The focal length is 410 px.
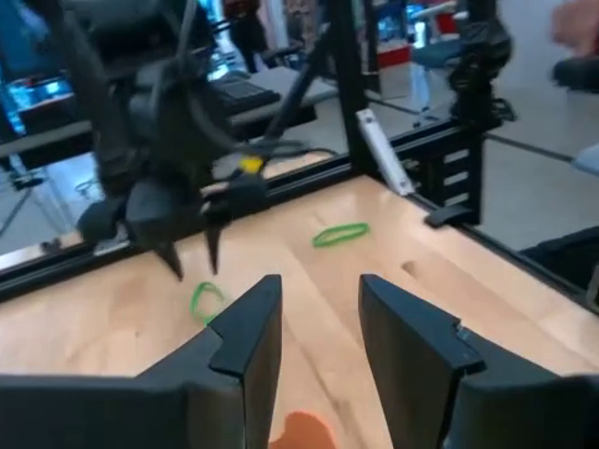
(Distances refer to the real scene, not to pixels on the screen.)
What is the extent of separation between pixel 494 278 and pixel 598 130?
2.645m

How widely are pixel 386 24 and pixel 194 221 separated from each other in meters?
4.224

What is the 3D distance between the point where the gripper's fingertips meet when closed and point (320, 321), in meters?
0.304

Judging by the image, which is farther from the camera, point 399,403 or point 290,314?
point 290,314

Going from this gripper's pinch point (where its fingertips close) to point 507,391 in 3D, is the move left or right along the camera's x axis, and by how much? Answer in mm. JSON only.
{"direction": "right", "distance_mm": 18}

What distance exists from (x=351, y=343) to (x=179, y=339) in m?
0.181

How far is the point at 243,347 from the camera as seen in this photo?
0.212ft

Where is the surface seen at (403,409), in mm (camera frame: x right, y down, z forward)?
(20, 36, 79)

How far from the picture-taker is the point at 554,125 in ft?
8.619

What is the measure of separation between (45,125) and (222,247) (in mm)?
603

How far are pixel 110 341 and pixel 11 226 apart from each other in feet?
11.306

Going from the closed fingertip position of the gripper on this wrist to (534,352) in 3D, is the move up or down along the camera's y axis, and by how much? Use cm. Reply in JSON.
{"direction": "down", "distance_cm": 8.2}

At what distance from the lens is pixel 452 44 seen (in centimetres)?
298.8

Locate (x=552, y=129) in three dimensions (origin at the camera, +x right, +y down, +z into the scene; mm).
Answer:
(1601, -605, 2598)

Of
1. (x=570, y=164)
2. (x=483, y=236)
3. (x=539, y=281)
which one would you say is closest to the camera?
(x=539, y=281)

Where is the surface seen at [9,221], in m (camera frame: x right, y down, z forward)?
(-2.414, -0.026, 3.256)

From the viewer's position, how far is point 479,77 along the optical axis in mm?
685

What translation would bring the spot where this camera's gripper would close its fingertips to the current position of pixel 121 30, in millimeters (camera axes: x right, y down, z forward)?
(-149, -175, 208)

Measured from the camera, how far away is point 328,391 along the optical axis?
33.0 cm

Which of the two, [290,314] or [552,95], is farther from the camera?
[552,95]

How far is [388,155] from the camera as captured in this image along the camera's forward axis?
2.016 ft

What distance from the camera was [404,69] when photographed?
13.464 ft

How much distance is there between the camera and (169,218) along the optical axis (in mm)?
324

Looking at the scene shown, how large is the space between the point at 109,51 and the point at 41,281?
1.313 ft

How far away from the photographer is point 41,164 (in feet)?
2.882

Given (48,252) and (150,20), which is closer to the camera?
(150,20)

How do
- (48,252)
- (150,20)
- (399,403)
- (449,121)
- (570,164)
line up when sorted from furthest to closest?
(570,164), (449,121), (48,252), (150,20), (399,403)
